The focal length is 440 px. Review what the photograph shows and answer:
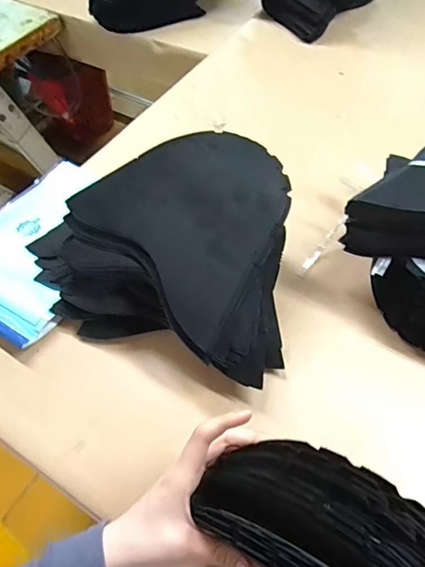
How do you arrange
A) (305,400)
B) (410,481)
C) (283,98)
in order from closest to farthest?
(410,481)
(305,400)
(283,98)

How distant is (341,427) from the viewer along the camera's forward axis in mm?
505

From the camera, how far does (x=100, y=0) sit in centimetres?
102.7

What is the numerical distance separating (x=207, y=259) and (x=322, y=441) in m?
0.240

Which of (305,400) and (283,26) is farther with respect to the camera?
(283,26)

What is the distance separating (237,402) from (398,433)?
18.3cm

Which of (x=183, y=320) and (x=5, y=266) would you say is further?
(x=5, y=266)

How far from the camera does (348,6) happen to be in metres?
1.034

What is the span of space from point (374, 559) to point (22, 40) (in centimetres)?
126.2

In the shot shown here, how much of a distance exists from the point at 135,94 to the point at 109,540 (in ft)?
6.270

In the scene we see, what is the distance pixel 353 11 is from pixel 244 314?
2.905ft

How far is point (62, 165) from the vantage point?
0.764 m

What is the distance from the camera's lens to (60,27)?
3.841 feet

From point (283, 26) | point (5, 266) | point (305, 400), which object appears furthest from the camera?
point (283, 26)

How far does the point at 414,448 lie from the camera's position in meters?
0.483

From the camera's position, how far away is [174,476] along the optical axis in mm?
344

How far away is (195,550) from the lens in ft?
1.042

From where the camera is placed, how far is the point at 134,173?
0.548m

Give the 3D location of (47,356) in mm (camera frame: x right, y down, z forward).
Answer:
(-210, 93, 568)

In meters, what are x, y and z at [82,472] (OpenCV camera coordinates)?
(-0.143, 0.208, 0.488)

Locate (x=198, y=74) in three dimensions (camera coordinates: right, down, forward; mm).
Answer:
(-29, -425, 904)

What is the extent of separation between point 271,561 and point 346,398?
0.301 m

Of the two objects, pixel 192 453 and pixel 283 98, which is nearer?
pixel 192 453
